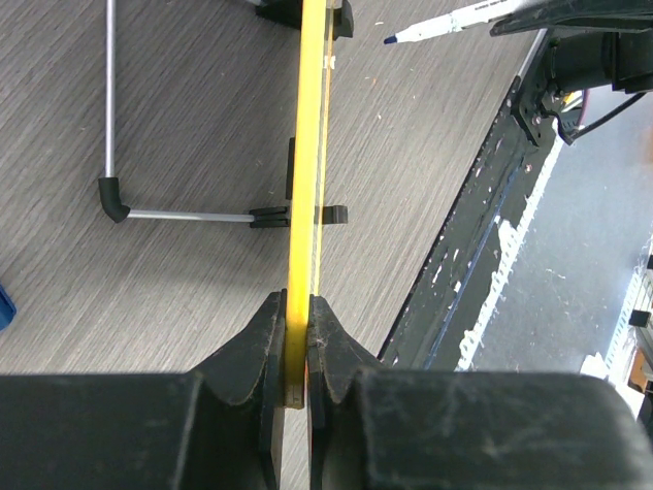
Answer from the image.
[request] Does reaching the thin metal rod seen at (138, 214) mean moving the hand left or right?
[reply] left
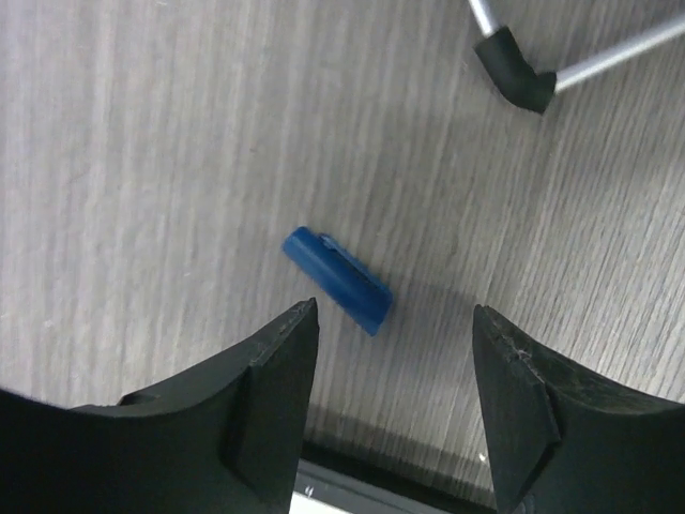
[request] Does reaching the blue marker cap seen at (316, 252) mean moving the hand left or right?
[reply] left
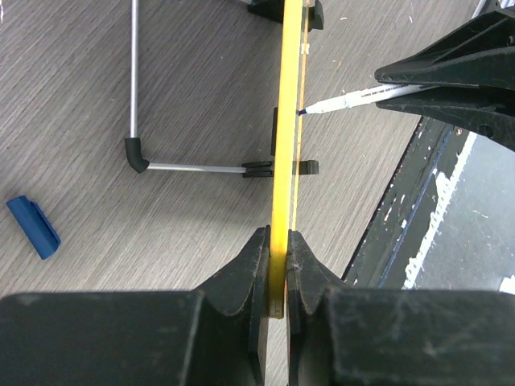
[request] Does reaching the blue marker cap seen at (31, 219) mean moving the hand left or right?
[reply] left
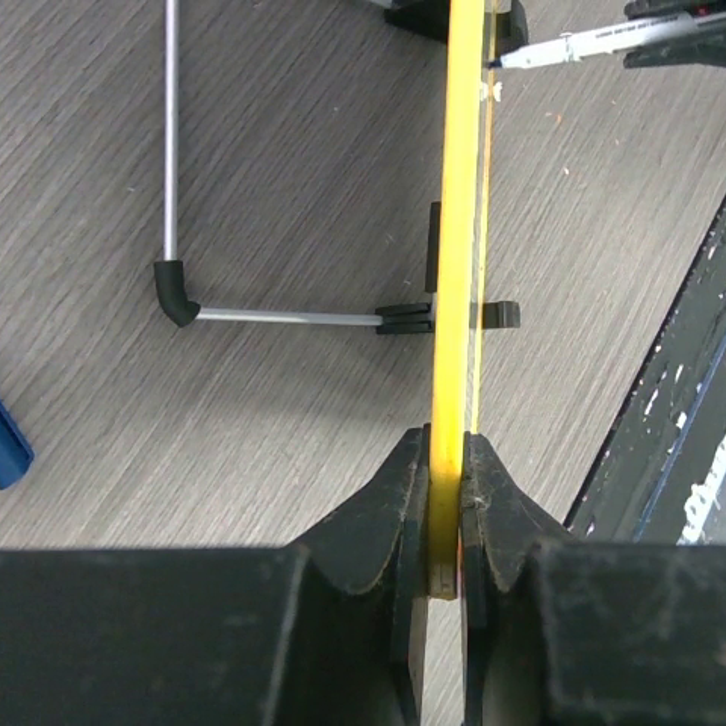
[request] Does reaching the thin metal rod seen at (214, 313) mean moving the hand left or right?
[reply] left
